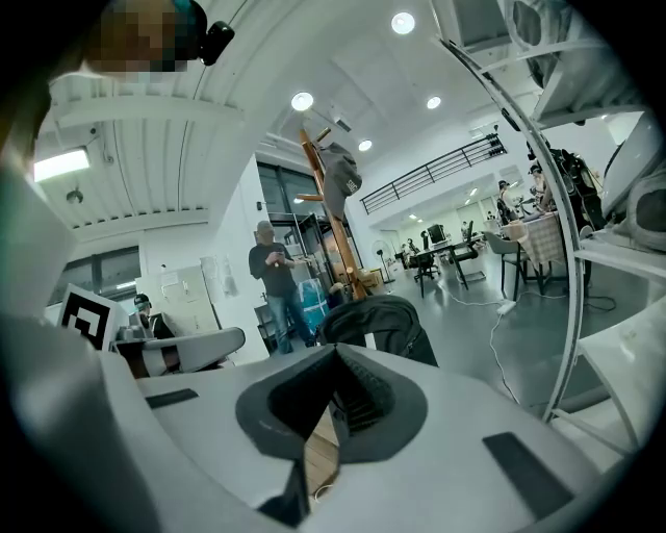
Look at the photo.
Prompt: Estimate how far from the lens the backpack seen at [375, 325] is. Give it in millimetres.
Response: I'd estimate 357 mm.

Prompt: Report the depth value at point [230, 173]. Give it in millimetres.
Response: Maybe 1562 mm.

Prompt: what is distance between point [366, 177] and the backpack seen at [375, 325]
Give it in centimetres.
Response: I get 709.9 cm.

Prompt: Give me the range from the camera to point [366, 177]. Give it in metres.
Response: The camera is 6.085 m from point [366, 177].

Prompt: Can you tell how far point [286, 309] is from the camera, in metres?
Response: The camera is 1.648 m from point [286, 309].

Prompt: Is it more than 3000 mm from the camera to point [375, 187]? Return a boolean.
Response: true

